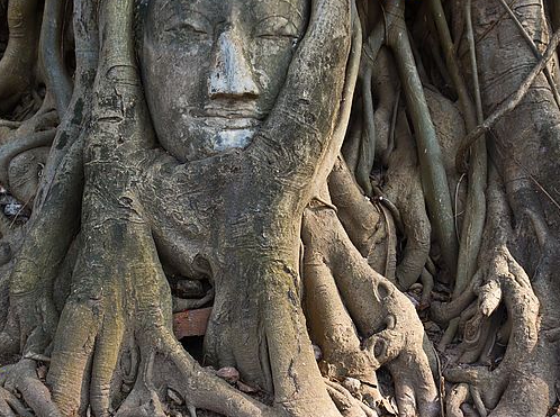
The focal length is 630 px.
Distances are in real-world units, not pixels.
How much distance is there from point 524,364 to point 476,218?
946 millimetres

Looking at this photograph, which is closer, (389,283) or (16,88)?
(389,283)

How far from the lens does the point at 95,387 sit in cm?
263

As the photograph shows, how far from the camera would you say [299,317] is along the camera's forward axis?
9.06 feet

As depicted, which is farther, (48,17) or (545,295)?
(48,17)

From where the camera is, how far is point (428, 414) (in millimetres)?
2863

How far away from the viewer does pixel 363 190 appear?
12.4 ft

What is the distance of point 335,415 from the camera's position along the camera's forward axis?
252 cm

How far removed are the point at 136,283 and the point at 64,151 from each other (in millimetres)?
1088

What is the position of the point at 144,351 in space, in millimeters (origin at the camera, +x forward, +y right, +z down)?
(2716, -602, 634)

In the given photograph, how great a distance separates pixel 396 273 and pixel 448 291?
322 millimetres

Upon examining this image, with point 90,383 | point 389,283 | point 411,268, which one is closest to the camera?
point 90,383

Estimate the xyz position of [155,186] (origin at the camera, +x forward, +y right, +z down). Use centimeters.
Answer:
(291, -58, -10)

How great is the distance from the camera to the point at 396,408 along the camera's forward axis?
289cm

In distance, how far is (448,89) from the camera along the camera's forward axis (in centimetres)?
427

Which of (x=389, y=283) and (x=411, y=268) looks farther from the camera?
(x=411, y=268)

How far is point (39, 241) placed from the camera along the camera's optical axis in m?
3.09

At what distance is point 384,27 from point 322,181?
1.41m

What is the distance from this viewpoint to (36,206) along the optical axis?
11.0 feet

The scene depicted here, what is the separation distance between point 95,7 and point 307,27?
141 centimetres

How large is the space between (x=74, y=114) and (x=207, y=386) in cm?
182

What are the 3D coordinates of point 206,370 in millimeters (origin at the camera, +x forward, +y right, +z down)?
(2664, -320, 702)

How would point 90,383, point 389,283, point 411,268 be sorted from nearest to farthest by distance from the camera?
point 90,383, point 389,283, point 411,268
